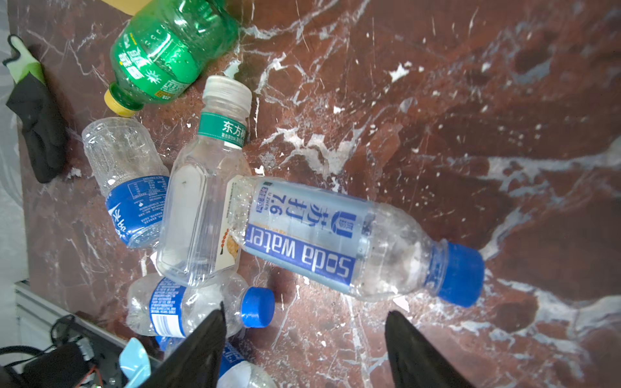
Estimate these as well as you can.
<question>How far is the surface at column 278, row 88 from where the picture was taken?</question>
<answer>20.1 cm</answer>
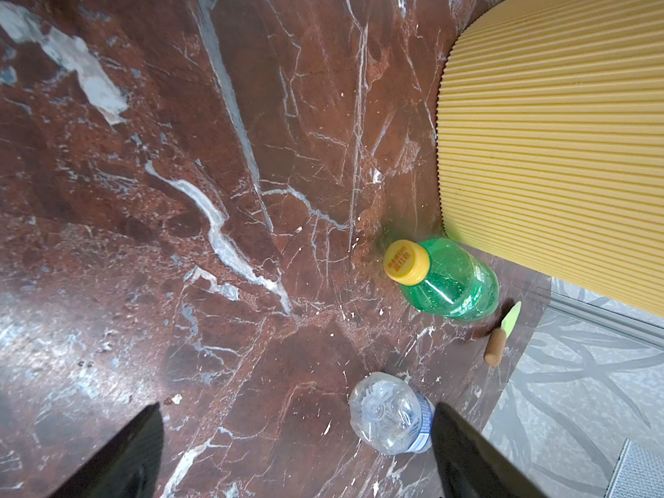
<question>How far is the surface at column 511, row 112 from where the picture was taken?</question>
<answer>23.2 cm</answer>
